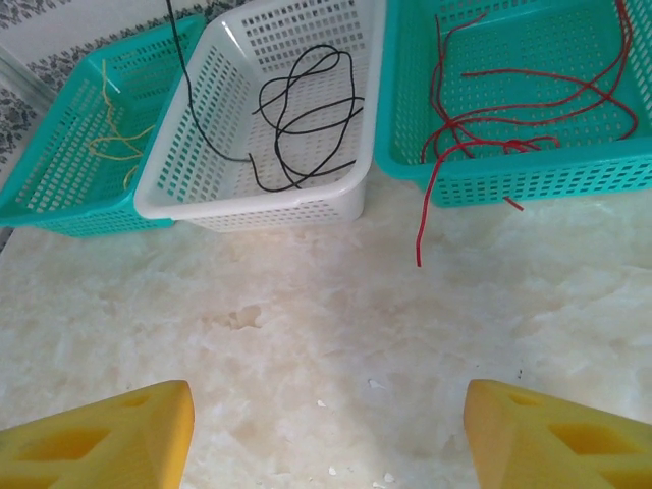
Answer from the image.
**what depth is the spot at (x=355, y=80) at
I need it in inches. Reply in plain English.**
About 21.4in from the camera.

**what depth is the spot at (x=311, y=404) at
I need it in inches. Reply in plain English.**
About 14.3in from the camera.

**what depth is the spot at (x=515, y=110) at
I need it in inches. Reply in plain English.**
About 17.0in from the camera.

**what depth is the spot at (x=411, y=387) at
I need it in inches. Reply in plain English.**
About 13.4in from the camera.

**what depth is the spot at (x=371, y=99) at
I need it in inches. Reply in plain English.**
About 14.7in from the camera.

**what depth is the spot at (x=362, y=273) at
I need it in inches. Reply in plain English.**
About 16.1in from the camera.

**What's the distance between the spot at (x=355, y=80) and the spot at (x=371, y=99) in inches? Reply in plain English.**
Around 7.6in.

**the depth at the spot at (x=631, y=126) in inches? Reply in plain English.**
It's about 14.8in away.

